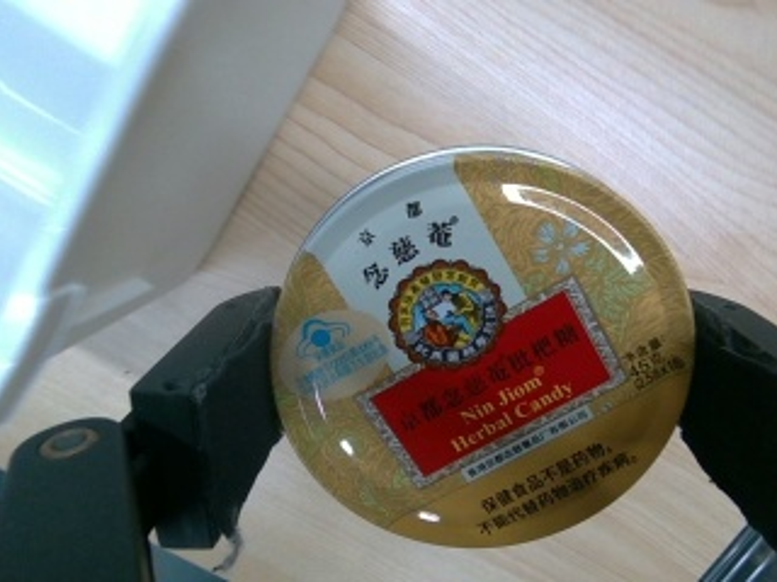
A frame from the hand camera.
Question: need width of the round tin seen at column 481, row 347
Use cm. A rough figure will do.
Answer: Roughly 7 centimetres.

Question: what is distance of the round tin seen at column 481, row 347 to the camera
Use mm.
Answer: 81 millimetres or so.

